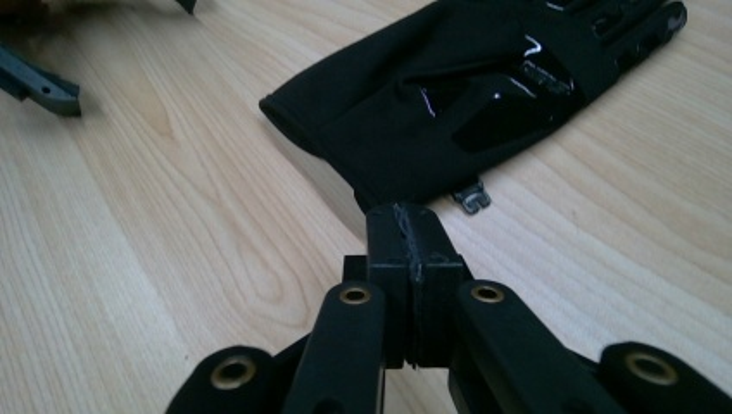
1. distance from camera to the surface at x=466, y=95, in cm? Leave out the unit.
17.1
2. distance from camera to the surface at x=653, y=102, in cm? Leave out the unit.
17.1
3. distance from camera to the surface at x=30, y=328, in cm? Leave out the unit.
13.9
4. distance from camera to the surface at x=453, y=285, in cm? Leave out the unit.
7.5
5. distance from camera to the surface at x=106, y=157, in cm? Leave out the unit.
17.9
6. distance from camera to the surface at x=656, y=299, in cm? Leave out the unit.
12.8
